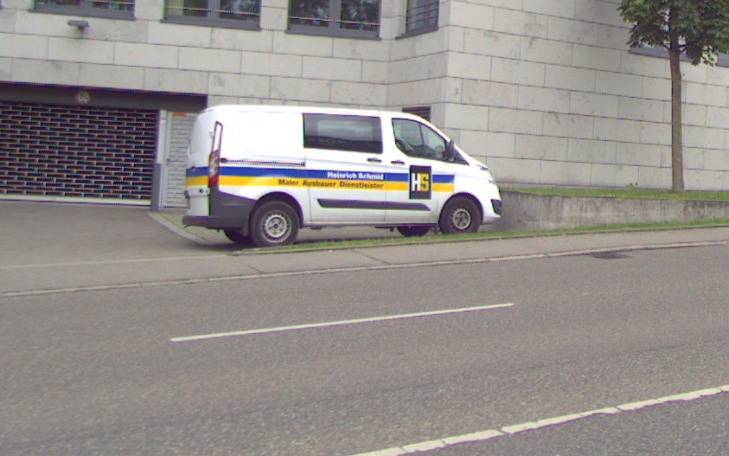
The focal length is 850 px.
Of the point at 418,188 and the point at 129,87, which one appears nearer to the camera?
the point at 418,188

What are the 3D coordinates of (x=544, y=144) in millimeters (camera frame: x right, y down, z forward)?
(3871, -1713, 17985)

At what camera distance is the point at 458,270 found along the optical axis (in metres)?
9.62

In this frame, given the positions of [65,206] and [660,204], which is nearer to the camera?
[660,204]

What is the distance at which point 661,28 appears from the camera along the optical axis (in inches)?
635

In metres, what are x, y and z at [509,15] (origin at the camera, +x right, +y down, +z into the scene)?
(3.04, -4.28, 17.38)

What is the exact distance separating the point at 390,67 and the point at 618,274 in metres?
11.3

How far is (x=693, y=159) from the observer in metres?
19.6

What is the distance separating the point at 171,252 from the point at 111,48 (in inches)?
378

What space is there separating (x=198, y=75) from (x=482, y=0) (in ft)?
21.9

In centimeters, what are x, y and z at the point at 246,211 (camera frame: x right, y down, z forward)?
(-159, -23, 1220)

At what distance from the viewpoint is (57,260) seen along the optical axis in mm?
10605

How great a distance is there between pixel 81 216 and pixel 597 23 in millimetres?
11142

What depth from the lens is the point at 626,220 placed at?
1409 centimetres

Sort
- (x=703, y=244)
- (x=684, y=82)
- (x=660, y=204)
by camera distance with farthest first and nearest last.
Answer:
(x=684, y=82) → (x=660, y=204) → (x=703, y=244)

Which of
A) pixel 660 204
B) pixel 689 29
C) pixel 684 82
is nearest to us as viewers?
pixel 660 204

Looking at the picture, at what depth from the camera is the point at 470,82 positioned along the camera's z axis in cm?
1719

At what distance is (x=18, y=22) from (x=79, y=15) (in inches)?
53.8

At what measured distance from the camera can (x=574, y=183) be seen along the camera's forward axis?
1703 cm

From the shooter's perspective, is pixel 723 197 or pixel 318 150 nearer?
pixel 318 150

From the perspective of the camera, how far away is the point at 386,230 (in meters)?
14.8

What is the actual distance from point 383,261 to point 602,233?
3.93m

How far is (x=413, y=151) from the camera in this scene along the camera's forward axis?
1310cm
